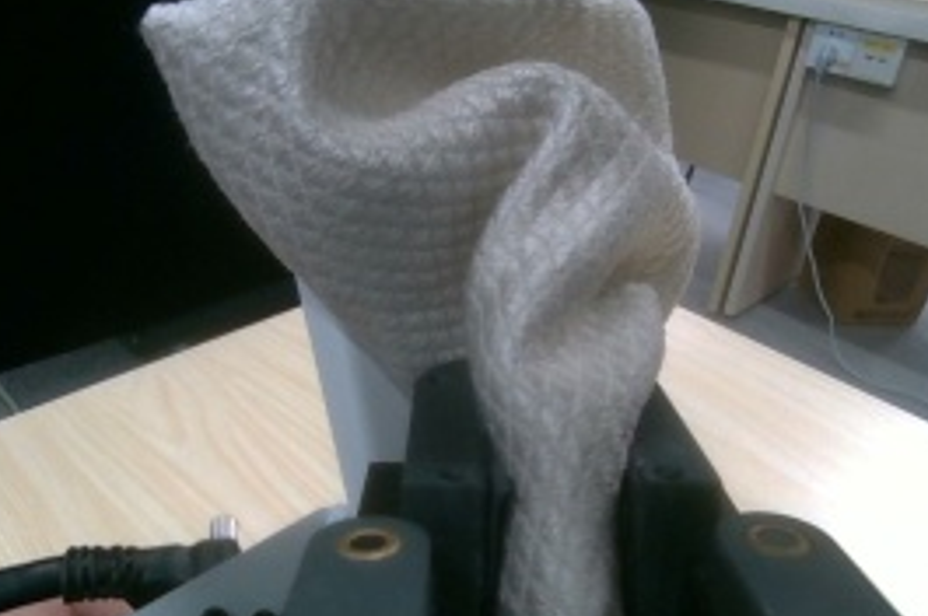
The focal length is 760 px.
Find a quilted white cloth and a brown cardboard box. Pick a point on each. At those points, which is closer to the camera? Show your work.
Quilted white cloth: at (421, 103), depth ≈ 9.2 cm
Brown cardboard box: at (877, 271), depth ≈ 174.7 cm
Depths: 9.2 < 174.7
Closer: quilted white cloth
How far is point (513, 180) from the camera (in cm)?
9.1
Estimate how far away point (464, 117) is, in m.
0.09
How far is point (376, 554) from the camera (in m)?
0.07
